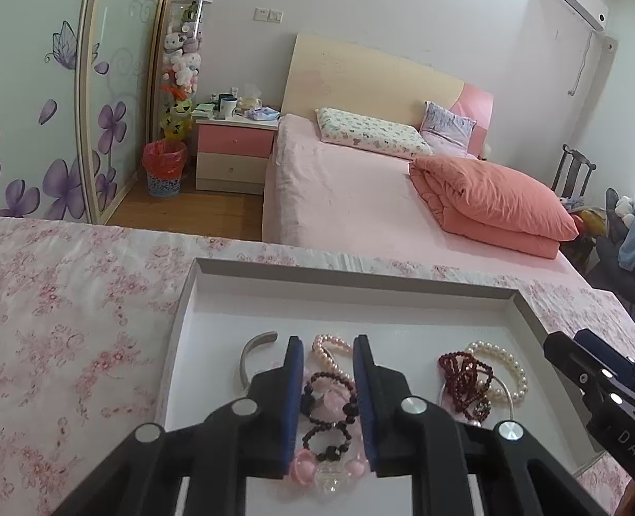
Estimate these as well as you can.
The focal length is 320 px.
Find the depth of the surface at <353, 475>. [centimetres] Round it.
15 cm.
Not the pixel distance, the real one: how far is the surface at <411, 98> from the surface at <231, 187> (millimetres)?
1308 mm.
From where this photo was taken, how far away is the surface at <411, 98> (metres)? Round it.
1.89 m.
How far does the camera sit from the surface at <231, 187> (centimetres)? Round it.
186 cm.
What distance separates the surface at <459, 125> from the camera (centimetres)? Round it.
192 cm.
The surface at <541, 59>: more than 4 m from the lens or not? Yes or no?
No.
